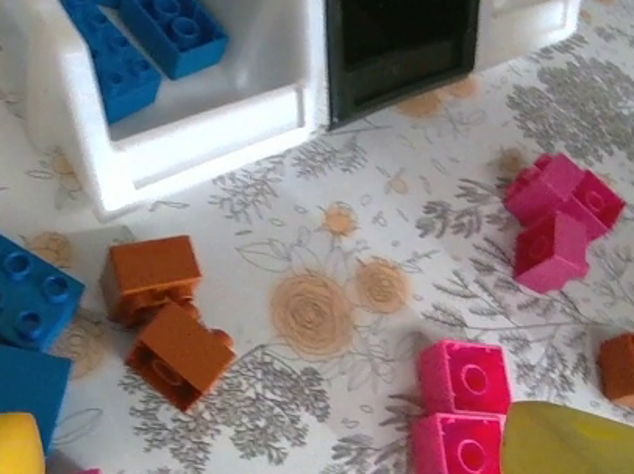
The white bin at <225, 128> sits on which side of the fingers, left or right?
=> left
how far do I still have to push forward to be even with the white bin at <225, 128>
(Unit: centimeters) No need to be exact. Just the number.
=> 18
